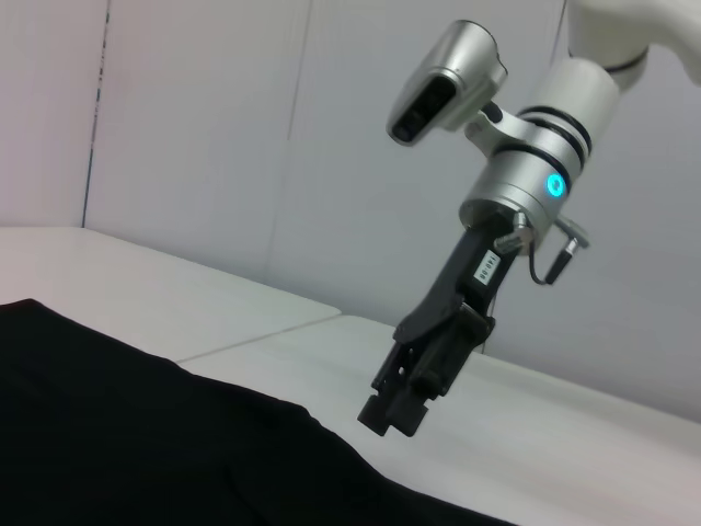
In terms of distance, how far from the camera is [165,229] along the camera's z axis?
3.720 ft

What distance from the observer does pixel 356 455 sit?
0.496 m

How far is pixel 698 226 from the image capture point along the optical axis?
31.18 inches

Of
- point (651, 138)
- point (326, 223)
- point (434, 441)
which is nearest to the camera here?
point (434, 441)

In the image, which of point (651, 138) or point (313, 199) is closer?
point (651, 138)

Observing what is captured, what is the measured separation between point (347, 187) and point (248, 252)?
0.664ft

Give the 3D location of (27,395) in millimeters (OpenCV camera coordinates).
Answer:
(-246, 100, 527)

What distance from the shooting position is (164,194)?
1.128 m

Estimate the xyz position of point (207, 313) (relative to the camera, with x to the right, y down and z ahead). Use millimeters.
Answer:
(-167, 58, 826)

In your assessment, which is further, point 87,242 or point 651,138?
point 87,242

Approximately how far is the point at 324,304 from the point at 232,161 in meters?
0.276

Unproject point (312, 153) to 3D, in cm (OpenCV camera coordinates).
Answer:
(-4.5, -17.1, 100.5)

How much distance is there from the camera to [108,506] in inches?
15.61

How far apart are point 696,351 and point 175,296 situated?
647mm

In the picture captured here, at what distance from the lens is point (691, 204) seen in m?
0.793

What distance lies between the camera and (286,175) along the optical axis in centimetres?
102.7

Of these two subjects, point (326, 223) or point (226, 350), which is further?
point (326, 223)

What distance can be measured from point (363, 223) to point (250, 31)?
348 mm

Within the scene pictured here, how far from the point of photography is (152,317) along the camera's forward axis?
780 millimetres

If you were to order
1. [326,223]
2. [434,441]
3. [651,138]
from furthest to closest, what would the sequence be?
[326,223] → [651,138] → [434,441]

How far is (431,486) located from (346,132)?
602 mm

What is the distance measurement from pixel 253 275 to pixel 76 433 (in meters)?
0.599

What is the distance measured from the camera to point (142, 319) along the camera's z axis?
0.764 metres
